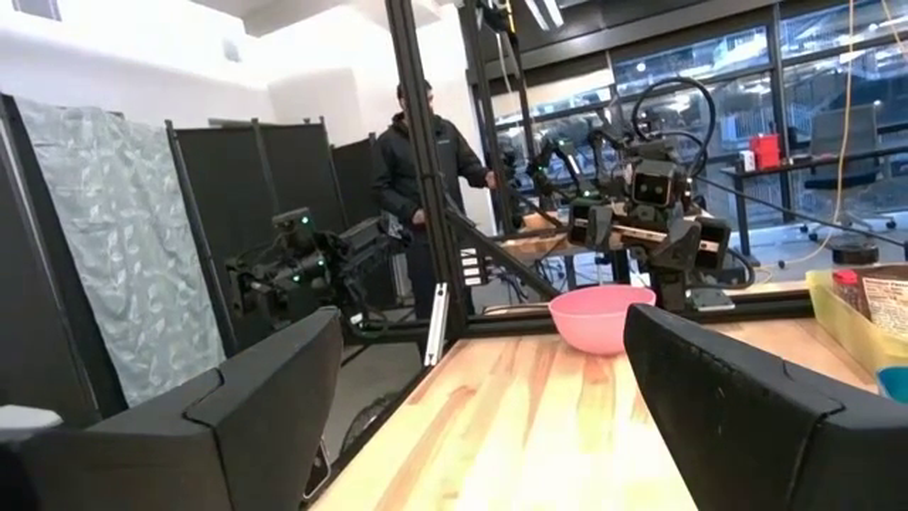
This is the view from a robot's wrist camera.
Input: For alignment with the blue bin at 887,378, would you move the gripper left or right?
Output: right
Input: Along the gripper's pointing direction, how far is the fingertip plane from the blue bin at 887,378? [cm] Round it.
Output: 22 cm
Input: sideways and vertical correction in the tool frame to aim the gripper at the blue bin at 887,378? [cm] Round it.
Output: 34 cm right, 17 cm down
